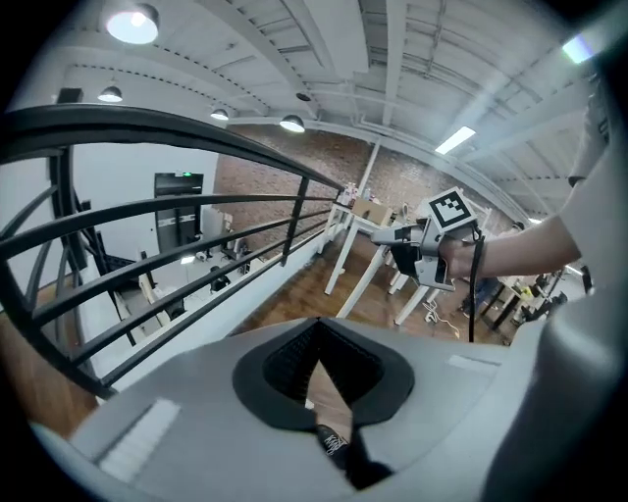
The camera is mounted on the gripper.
### What distance separates the spot at pixel [444, 324] from the camera? Answer in a sentence.
That's 134 centimetres.

### is the spot at pixel [371, 206] behind the spot at pixel [301, 297] depth-wise
(yes/no)
No

### is the spot at pixel [401, 297] further away than 300 centimetres from cam
(yes/no)
No

### Quick one: depth of the spot at pixel [312, 137]? Answer in a sentence.
The spot at pixel [312, 137] sits about 377 centimetres away.

